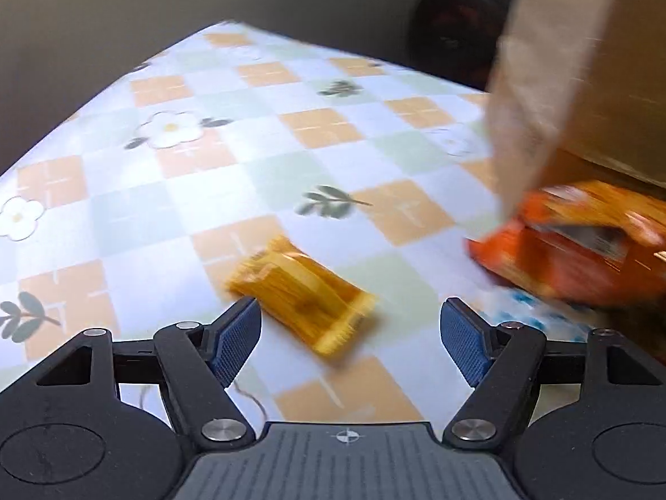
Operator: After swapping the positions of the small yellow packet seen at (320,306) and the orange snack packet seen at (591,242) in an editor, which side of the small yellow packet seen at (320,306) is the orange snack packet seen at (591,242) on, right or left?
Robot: left
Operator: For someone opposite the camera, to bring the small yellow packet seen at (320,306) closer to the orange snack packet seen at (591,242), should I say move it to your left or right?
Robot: left
